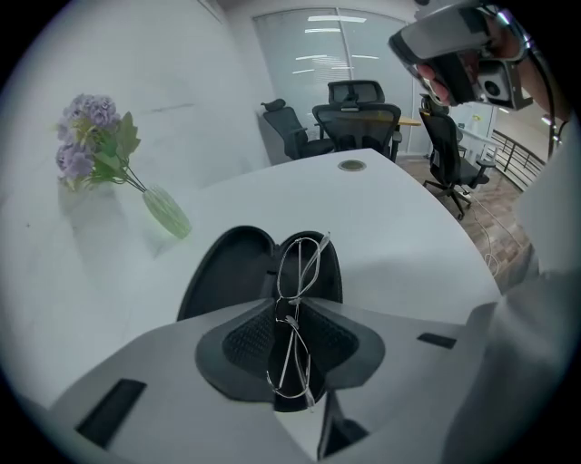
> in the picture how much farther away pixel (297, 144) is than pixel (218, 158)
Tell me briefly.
by 80.0cm
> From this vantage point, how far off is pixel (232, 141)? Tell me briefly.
About 74.7cm.
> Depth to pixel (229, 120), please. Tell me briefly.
That's 70.5cm.
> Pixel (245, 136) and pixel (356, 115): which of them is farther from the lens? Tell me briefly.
That's pixel (245, 136).
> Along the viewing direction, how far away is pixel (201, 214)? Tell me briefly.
That's 31.0cm.
